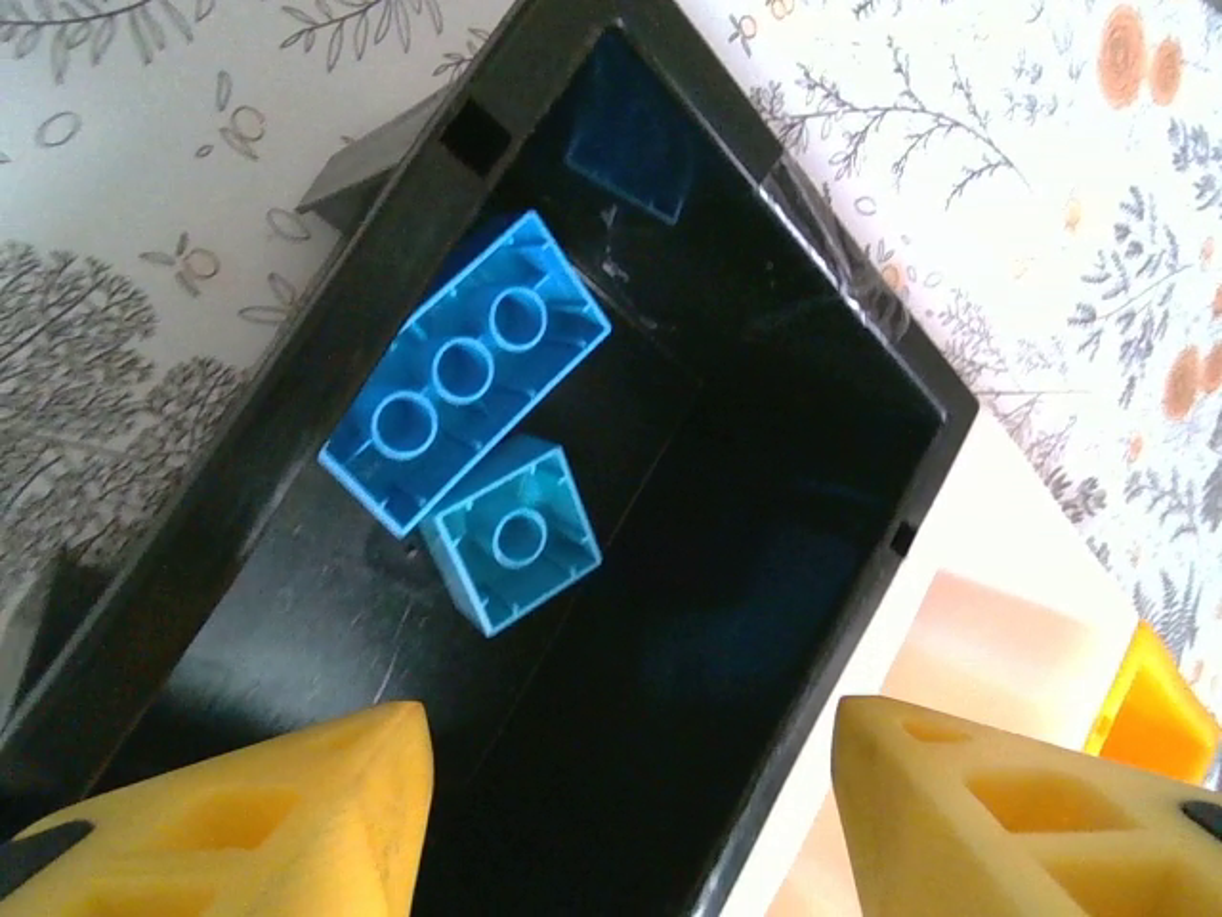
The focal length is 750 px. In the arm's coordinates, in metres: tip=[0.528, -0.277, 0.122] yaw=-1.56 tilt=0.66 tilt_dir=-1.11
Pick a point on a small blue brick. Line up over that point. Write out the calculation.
Small blue brick: at (516, 533)
Spot straight below the gripper: (393, 552)
Gap right in the picture ≈ 0.022 m
Gap up in the picture ≈ 0.005 m
Picture right, in the arm's axes = (cos(yaw), sin(yaw)) = (cos(-1.56), sin(-1.56)) = (0.011, -1.000)
Picture up, in the arm's axes = (-sin(yaw), cos(yaw)) = (1.000, 0.011)
Move = gap right × picture right + gap up × picture up = 0.022 × (0.011, -1.000) + 0.005 × (1.000, 0.011) = (0.005, -0.022) m
Target = tip + move = (0.528, -0.277) + (0.005, -0.022) = (0.533, -0.299) m
Distance to move = √(0.005² + (-0.022)²) = 0.023 m
Lined up before the move (within 0.02 m)? 0.023 ≥ 0.02, so no
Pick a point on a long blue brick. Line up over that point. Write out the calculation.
Long blue brick: at (464, 396)
Spot straight below the gripper: (393, 552)
Gap right in the picture ≈ 0.008 m
Gap up in the picture ≈ 0.037 m
Picture right, in the arm's axes = (cos(yaw), sin(yaw)) = (cos(-1.56), sin(-1.56)) = (0.011, -1.000)
Picture up, in the arm's axes = (-sin(yaw), cos(yaw)) = (1.000, 0.011)
Move = gap right × picture right + gap up × picture up = 0.008 × (0.011, -1.000) + 0.037 × (1.000, 0.011) = (0.037, -0.008) m
Target = tip + move = (0.528, -0.277) + (0.037, -0.008) = (0.565, -0.285) m
Distance to move = √(0.037² + (-0.008)²) = 0.038 m
Lined up before the move (within 0.02 m)? 0.038 ≥ 0.02, so no
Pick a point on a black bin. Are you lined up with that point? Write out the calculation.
Black bin: at (764, 574)
Spot straight below the gripper: (393, 552)
Gap right in the picture ≈ 0.063 m
Gap up in the picture ≈ -0.004 m
Picture right, in the arm's axes = (cos(yaw), sin(yaw)) = (cos(-1.56), sin(-1.56)) = (0.011, -1.000)
Picture up, in the arm's axes = (-sin(yaw), cos(yaw)) = (1.000, 0.011)
Move = gap right × picture right + gap up × picture up = 0.063 × (0.011, -1.000) + (-0.004) × (1.000, 0.011) = (-0.003, -0.063) m
Target = tip + move = (0.528, -0.277) + (-0.003, -0.063) = (0.525, -0.340) m
Distance to move = √((-0.003)² + (-0.063)²) = 0.063 m
Lined up (within 0.02 m)? 0.063 ≥ 0.02, so no
